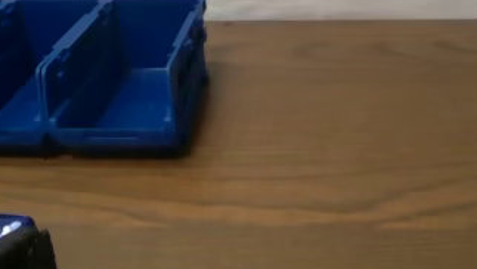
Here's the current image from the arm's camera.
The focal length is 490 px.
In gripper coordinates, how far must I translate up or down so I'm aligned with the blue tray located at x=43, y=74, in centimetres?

8.8 down

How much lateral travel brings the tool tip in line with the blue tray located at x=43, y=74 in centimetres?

18.1 left

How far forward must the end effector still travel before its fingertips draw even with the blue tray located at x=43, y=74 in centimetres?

23.9

